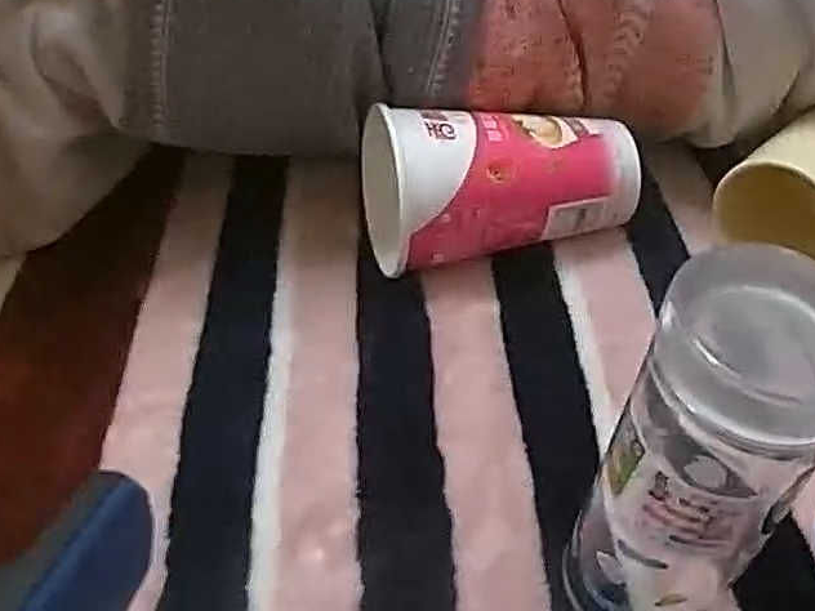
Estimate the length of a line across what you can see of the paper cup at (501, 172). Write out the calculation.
Actual span ≈ 6.3 cm
Edges: (497, 250), (504, 115)
Span in pixels = √((504 − 497)² + (250 − 115)²) = 135 px
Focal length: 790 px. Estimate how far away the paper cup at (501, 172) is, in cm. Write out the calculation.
Depth = focal length × actual span / span in pixels = 790 × 6.3 / 135 = 36.9 cm
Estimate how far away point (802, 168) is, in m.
0.359
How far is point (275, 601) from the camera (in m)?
0.244
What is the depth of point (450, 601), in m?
0.252
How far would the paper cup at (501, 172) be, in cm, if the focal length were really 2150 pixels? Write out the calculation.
Depth = focal length × actual span / span in pixels = 2150 × 6.3 / 135 = 100.3 cm
